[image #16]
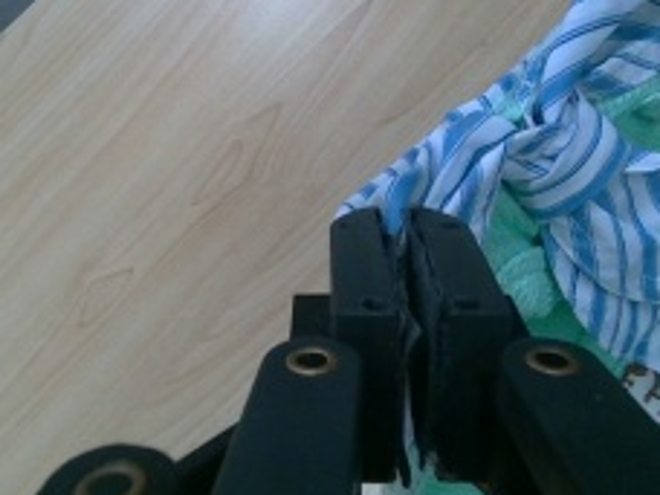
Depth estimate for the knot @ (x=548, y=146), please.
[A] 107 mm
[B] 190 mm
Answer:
[A]
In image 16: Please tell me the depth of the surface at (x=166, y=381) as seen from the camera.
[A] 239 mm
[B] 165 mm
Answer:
[A]
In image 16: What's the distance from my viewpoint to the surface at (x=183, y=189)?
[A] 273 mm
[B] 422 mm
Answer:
[A]
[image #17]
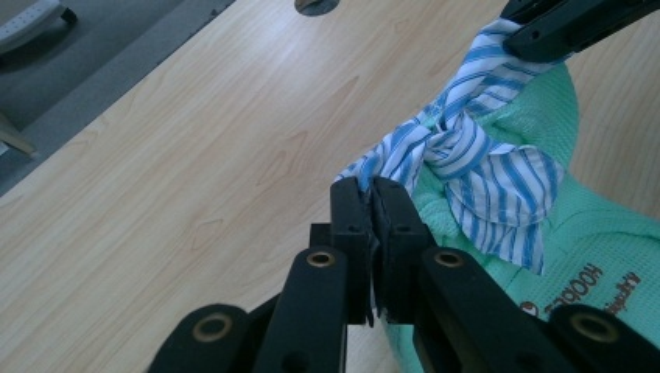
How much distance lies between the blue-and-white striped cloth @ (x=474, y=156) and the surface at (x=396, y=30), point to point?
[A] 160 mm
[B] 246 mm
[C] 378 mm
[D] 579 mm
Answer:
[B]
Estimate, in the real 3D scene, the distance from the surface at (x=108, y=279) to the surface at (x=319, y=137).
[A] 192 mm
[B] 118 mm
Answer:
[A]
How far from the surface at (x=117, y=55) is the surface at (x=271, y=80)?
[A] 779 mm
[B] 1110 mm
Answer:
[B]
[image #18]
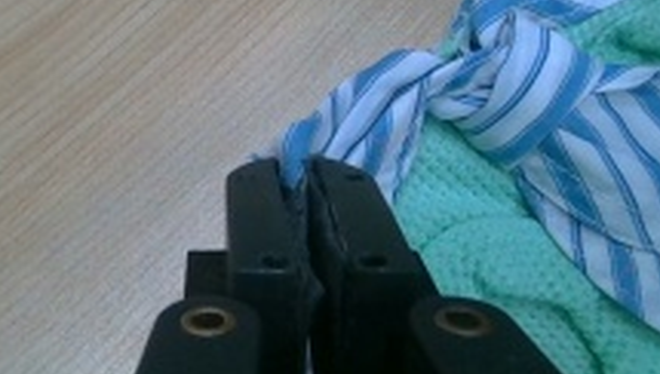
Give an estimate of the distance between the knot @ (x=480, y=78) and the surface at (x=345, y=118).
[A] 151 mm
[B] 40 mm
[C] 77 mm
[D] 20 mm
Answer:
[B]
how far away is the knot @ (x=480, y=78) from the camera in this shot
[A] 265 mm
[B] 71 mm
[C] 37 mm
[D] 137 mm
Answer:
[D]
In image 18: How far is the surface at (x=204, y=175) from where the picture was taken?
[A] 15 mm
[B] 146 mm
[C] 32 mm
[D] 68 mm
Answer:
[B]
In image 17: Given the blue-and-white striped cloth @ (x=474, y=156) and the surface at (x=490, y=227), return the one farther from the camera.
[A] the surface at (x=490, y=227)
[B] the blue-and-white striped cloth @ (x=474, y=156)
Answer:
[A]
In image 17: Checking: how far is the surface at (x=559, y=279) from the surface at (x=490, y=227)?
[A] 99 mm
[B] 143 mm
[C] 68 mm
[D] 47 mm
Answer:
[A]
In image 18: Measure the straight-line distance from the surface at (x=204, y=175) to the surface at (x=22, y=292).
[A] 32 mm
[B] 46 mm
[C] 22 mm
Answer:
[B]
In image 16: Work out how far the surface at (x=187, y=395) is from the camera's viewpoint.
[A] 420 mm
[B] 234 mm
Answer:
[B]
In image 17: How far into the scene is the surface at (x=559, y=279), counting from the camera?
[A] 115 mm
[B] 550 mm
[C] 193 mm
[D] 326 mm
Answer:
[C]
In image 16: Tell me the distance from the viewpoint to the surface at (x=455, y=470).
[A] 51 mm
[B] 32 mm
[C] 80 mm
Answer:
[C]
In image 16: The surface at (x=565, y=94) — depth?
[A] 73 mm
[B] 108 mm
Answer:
[B]
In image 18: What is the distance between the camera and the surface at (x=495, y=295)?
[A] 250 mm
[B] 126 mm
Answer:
[B]
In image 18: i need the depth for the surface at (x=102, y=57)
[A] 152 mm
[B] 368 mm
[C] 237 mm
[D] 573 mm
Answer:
[A]
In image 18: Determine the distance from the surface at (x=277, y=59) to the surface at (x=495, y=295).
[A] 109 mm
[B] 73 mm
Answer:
[B]
